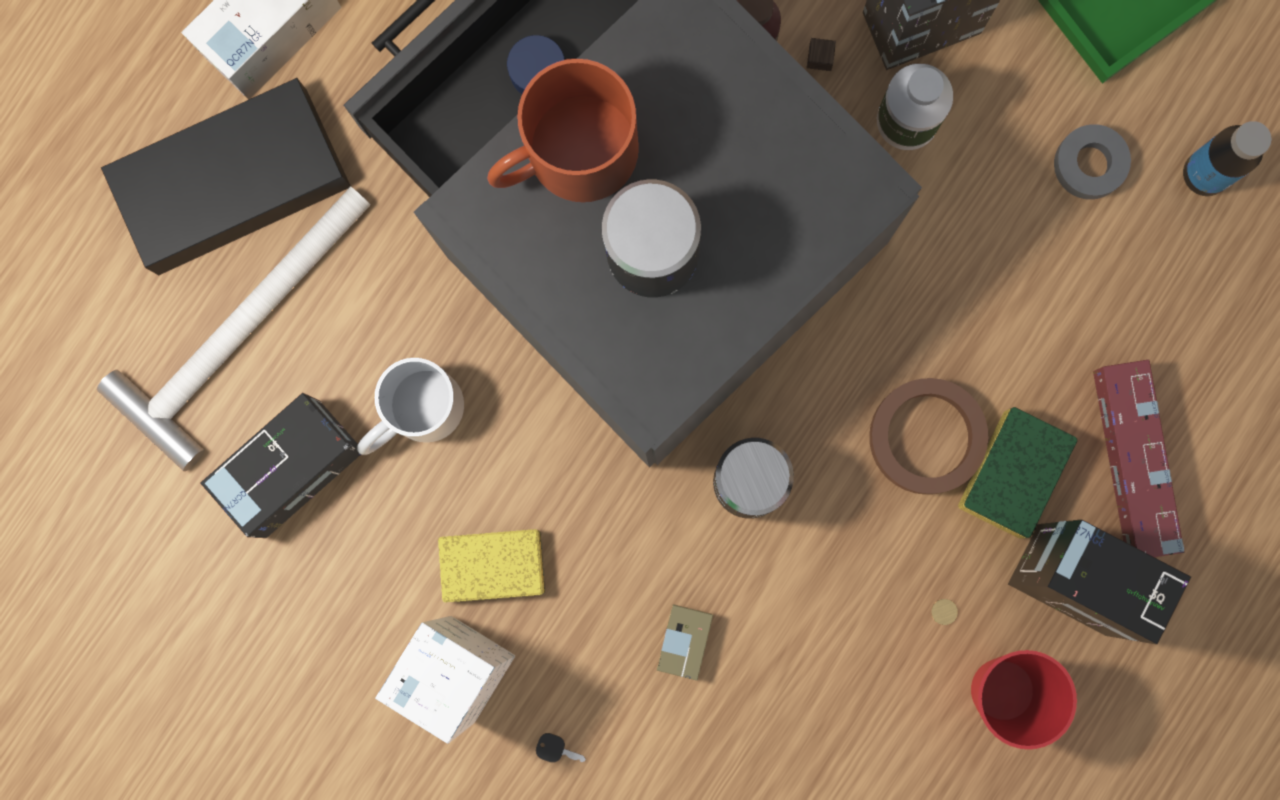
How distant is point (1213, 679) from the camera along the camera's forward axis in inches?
63.73

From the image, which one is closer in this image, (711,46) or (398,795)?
(711,46)

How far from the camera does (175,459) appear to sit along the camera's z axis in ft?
5.354

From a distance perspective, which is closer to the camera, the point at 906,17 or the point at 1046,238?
the point at 906,17

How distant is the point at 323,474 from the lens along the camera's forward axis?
1595 mm

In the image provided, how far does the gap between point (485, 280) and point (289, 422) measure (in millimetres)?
254

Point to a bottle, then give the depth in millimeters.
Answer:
(914, 106), 1566 millimeters

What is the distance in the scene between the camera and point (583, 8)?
1.566m

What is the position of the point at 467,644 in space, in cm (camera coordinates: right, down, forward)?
(-14.3, 20.2, 148.8)

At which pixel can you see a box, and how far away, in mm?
(685, 642), 1604 mm

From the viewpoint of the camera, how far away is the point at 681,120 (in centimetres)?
145.5

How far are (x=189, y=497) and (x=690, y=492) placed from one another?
1.509 ft

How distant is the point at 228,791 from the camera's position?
5.337 feet

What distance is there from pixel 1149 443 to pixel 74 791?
1016mm

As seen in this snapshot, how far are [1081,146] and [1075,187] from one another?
0.127 ft

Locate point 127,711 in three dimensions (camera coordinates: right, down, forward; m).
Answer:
(-0.466, 0.283, 1.635)

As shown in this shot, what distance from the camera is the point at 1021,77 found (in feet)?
5.486

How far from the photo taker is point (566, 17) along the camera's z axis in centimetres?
156.5
